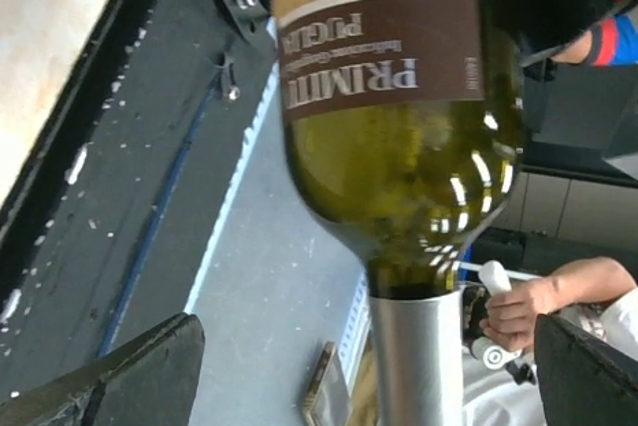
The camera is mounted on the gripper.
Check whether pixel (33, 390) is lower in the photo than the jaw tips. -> yes
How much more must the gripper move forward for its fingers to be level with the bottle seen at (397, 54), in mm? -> approximately 49mm
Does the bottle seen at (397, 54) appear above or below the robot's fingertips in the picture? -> above
